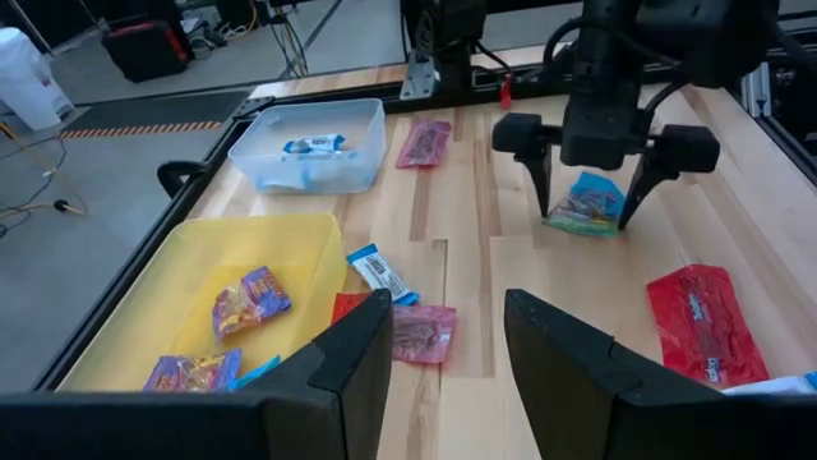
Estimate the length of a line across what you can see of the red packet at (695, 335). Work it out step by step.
Physical size ≈ 6.7 cm
Edges: (663, 348), (741, 317)
Size in the image = √((741 − 663)² + (348 − 317)²) = 84 px
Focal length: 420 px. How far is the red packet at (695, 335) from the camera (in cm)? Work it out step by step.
Depth = focal length × physical size / size in the image = 420 × 6.7 / 84 = 33.5 cm
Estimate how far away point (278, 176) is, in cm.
53.4
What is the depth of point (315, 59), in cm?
320.2
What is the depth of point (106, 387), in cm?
34.8
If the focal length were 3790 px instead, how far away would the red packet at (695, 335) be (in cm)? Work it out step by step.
Depth = focal length × physical size / size in the image = 3790 × 6.7 / 84 = 302.3 cm
